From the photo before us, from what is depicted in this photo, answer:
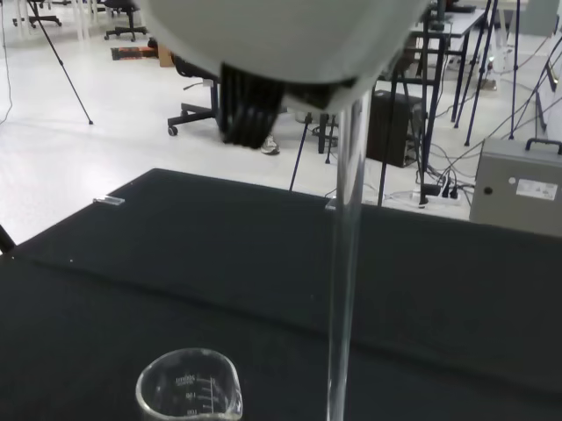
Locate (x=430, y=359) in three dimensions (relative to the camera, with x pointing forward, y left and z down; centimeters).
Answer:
(53.2, -14.5, 14.6)

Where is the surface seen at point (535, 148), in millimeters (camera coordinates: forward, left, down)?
(2247, -1043, -262)

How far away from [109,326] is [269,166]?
8.325 ft

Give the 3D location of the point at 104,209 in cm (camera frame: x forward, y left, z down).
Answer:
(82.3, 27.4, -0.3)

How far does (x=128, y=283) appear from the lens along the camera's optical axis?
2.100 feet

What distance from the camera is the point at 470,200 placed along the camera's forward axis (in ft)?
8.76

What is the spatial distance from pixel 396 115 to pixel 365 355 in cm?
251.9

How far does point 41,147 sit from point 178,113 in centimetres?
104.2

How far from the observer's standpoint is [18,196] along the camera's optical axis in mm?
2708

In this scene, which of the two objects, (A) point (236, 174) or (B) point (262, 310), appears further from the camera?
(A) point (236, 174)

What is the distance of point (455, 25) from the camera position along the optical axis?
9.443 ft

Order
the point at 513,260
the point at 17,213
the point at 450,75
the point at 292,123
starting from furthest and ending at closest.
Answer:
1. the point at 450,75
2. the point at 292,123
3. the point at 17,213
4. the point at 513,260

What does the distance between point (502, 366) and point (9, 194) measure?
8.957 ft

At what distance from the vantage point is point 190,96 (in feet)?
14.73

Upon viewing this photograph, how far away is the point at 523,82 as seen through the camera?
4.49 m

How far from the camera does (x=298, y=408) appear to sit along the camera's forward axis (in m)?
0.47

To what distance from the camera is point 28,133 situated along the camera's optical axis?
358.5cm

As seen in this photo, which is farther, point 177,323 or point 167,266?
point 167,266

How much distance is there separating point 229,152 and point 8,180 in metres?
1.22

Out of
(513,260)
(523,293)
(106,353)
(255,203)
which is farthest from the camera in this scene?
(255,203)

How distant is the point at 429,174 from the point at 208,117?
1.57 meters

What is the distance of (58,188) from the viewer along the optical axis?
2.80 metres

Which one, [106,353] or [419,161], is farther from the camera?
[419,161]
